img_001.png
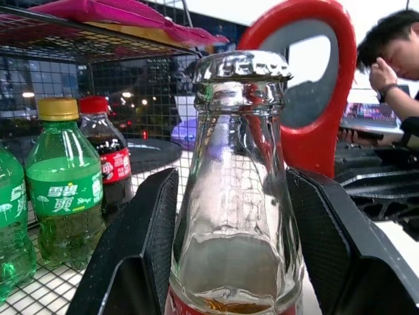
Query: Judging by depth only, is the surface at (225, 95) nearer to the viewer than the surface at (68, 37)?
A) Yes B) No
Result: A) Yes
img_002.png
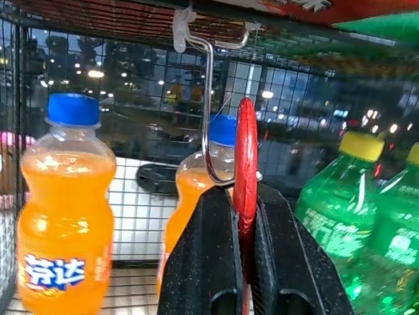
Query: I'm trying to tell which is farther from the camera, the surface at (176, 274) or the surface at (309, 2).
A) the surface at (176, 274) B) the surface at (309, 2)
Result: B) the surface at (309, 2)
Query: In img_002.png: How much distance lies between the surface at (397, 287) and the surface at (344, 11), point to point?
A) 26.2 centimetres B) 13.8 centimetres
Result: A) 26.2 centimetres
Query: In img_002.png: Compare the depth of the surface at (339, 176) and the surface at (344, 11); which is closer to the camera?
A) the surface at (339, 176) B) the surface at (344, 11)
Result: B) the surface at (344, 11)
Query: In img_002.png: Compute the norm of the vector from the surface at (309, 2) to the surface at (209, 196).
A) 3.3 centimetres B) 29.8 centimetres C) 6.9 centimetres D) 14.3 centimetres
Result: C) 6.9 centimetres
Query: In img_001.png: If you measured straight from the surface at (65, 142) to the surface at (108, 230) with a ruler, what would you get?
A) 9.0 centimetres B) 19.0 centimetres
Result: B) 19.0 centimetres
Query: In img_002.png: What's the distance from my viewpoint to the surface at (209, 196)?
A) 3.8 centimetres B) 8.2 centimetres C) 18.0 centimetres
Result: B) 8.2 centimetres
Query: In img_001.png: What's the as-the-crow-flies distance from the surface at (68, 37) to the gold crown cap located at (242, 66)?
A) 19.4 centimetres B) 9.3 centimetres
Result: A) 19.4 centimetres
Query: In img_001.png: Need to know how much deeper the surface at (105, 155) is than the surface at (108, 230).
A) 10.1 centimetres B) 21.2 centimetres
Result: B) 21.2 centimetres
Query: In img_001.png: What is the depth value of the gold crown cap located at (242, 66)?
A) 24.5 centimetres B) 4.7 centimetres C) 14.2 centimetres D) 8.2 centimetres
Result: D) 8.2 centimetres
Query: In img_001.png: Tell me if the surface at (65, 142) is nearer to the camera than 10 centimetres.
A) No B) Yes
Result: A) No
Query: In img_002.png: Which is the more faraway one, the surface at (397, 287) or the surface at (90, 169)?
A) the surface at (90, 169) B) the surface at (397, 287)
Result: B) the surface at (397, 287)
